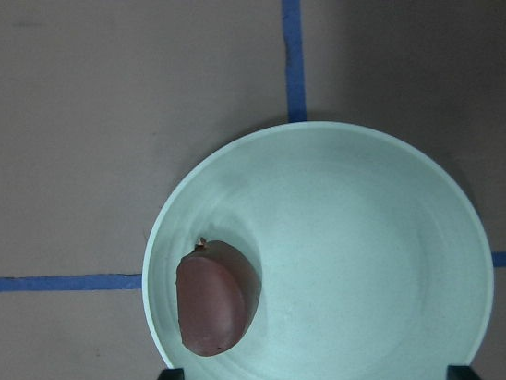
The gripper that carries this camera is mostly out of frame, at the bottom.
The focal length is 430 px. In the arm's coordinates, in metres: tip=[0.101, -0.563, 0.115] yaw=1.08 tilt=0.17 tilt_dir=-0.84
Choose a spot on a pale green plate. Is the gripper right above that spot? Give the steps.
Pale green plate: pixel (366, 245)
Where the gripper would land: (309, 271)
Offset right in the image: about 0.034 m
Offset up in the image: about 0.017 m
Image right, in the arm's axes = (cos(yaw), sin(yaw)) = (cos(1.08), sin(1.08)) = (0.471, 0.882)
Image up, in the arm's axes = (-sin(yaw), cos(yaw)) = (-0.882, 0.471)
Move = offset right * image right + offset up * image up = 0.034 * (0.471, 0.882) + 0.017 * (-0.882, 0.471) = (0.001, 0.038) m
Goal = tip + move = (0.101, -0.563) + (0.001, 0.038) = (0.102, -0.525) m
Distance to move = sqrt(0.001^2 + 0.038^2) = 0.038 m
Lined up (within 0.02 m)? 0.038 >= 0.02, so no
